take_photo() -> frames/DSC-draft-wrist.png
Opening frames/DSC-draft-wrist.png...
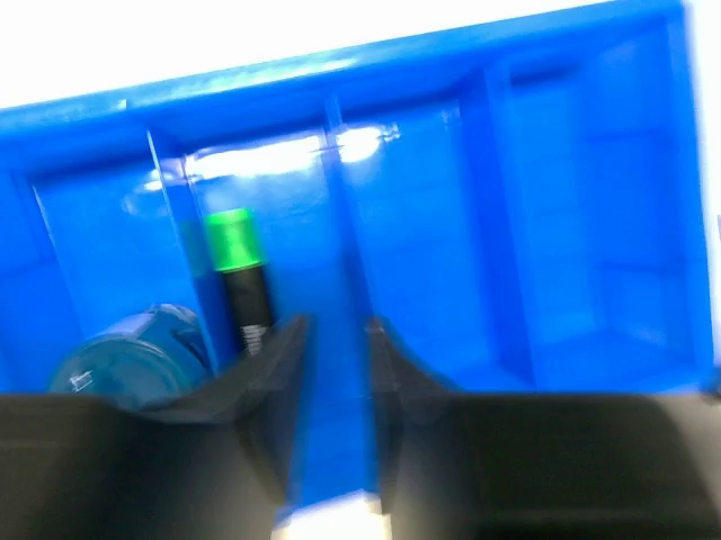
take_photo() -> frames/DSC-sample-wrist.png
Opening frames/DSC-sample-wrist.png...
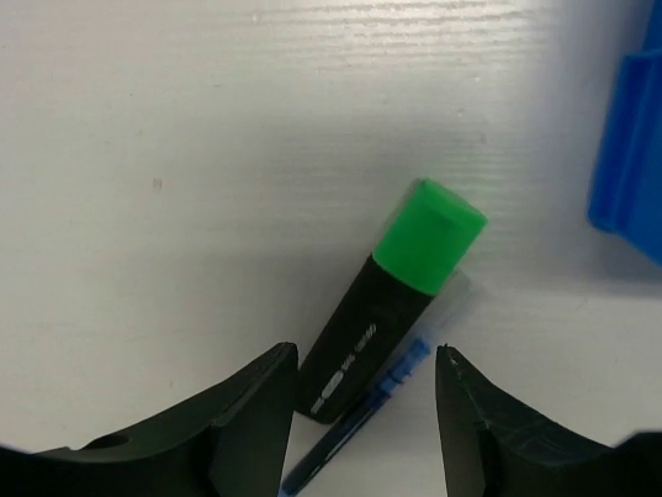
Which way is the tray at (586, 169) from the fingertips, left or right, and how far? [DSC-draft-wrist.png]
Something like 15.7 cm to the right.
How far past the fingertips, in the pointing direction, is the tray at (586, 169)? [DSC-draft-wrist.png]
15.3 cm more.
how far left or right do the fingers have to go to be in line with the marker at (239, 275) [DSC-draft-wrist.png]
Roughly 5.8 cm to the left for the marker at (239, 275).
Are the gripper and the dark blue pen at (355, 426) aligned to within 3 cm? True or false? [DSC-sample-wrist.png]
false
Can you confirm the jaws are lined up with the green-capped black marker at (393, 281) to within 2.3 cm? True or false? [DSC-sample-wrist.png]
true
